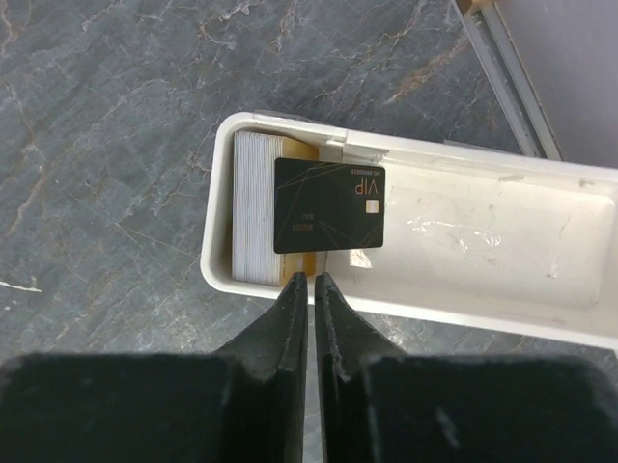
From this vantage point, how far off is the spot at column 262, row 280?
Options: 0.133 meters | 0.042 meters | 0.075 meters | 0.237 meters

0.237 meters

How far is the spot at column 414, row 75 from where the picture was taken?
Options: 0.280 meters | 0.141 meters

0.280 meters

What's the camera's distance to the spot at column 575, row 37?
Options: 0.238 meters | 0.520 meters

0.238 meters

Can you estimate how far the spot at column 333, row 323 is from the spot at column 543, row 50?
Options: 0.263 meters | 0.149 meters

0.263 meters

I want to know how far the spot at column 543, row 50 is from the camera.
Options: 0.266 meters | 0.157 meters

0.266 meters

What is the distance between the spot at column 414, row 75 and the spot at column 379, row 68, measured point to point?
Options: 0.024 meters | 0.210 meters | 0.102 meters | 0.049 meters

0.024 meters

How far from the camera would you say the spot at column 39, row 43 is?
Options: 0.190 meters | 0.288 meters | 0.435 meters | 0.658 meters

0.288 meters

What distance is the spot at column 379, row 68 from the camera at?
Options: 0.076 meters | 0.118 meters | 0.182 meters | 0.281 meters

0.281 meters

